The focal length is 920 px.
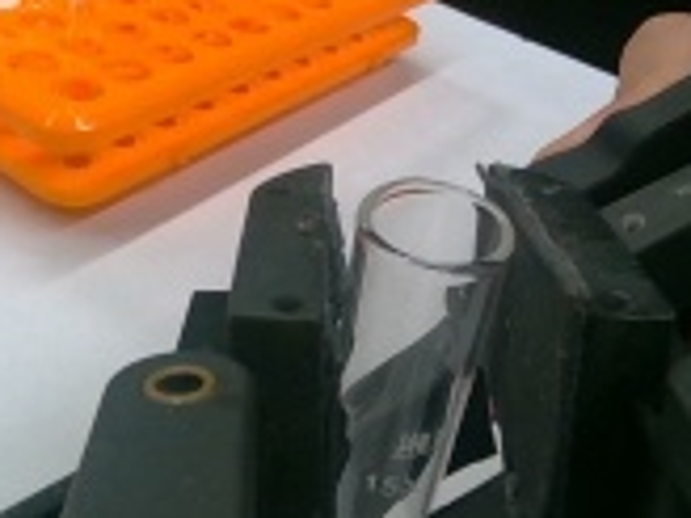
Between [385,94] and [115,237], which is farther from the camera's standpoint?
[385,94]

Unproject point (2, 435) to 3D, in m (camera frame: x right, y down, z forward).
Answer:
(-0.094, 0.048, 0.248)

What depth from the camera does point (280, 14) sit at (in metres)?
0.387

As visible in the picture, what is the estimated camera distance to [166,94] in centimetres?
31.7

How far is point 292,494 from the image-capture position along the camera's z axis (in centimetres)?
8.1

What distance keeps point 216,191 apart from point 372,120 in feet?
0.323

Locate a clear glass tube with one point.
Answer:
[406,360]

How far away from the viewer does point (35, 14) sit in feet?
1.115

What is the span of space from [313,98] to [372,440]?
333 millimetres

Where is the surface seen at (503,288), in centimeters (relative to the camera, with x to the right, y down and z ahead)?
(1.6, 0.3, 9.3)

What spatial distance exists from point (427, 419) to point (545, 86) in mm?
418

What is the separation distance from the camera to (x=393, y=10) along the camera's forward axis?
42.6 cm

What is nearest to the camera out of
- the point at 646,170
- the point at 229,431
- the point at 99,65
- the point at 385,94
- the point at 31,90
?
the point at 229,431

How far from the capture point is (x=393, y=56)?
454 millimetres

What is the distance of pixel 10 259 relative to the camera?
0.993ft

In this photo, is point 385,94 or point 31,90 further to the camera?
point 385,94

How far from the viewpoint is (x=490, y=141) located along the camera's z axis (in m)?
0.428

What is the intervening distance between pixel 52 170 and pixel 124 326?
65 mm
